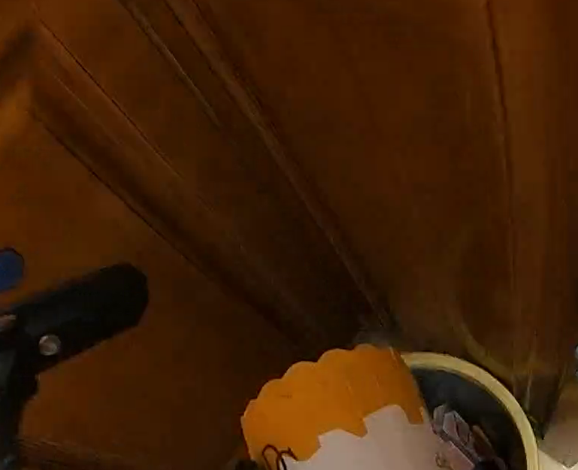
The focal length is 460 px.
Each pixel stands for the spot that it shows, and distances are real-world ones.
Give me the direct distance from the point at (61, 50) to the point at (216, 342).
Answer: 340 millimeters
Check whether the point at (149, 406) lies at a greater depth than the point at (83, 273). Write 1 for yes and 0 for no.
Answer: 1
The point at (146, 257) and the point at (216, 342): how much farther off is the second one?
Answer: 104 millimeters
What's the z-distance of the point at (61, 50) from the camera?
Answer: 262 millimeters
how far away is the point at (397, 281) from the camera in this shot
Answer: 398 millimeters
